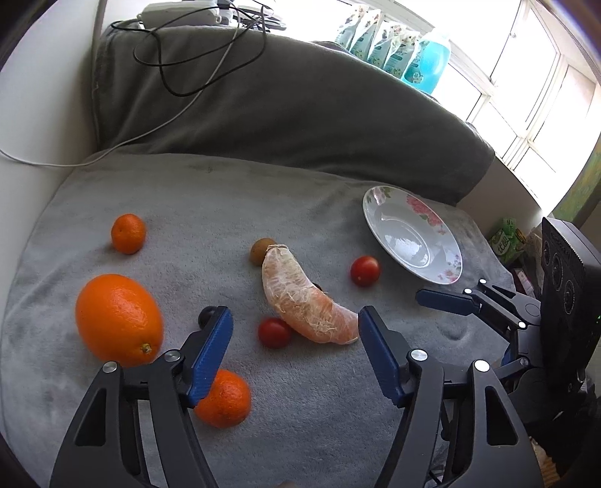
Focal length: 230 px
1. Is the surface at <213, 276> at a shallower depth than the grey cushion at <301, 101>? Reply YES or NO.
YES
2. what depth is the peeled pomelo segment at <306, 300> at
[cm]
17.1 cm
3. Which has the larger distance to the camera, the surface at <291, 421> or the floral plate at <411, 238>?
the floral plate at <411, 238>
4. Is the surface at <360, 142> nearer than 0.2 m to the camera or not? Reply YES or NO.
NO
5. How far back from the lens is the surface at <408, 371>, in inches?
2.7 in
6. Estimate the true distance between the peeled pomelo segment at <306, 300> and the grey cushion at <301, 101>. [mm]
276 mm
